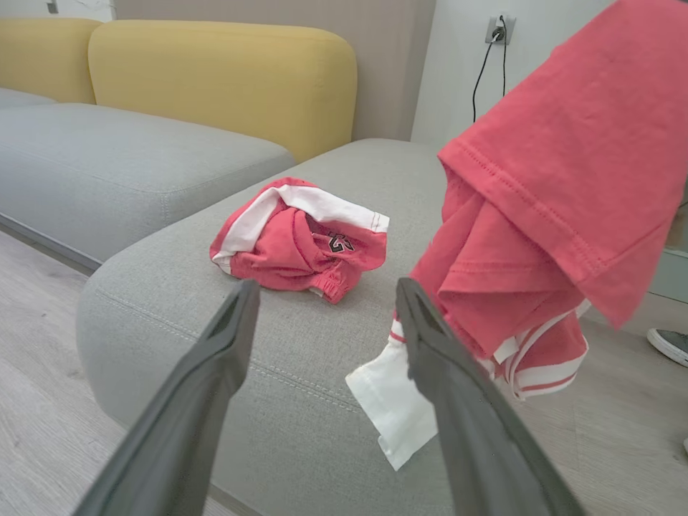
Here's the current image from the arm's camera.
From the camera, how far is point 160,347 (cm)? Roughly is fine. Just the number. 40
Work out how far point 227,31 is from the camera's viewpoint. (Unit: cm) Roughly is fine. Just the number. 114
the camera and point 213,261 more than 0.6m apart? no
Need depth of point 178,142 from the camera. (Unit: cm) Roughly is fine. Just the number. 95
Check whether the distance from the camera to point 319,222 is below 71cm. yes
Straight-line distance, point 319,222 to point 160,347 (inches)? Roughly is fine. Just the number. 9
